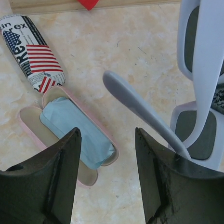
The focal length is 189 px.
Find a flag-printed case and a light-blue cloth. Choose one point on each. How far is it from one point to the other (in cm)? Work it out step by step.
Flag-printed case: at (32, 55), depth ≈ 31.2 cm
Light-blue cloth: at (86, 136), depth ≈ 32.6 cm
Gap in the image plane ≈ 16.3 cm
Depth gap = 32.6 − 31.2 = 1.4 cm
Straight-line distance = √(gap in the image plane² + depth gap²) = √(16.3² + 1.4²) = 16.4 cm
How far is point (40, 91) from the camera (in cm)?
31.2
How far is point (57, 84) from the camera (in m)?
0.321
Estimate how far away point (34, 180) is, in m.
0.059
